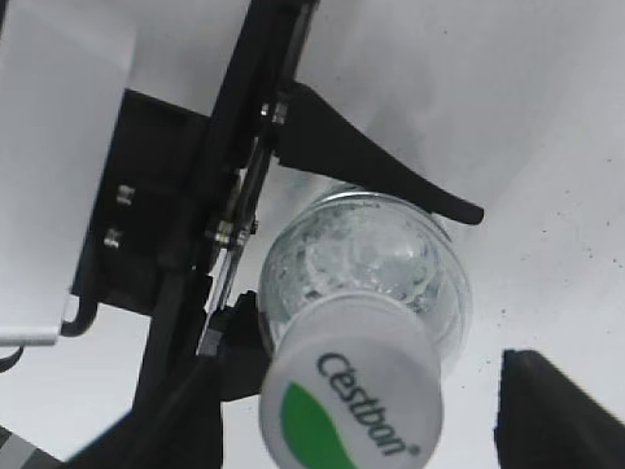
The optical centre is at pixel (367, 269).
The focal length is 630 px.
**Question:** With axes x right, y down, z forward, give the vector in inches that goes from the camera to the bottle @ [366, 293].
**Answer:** (0.0, 0.2, 4.9)

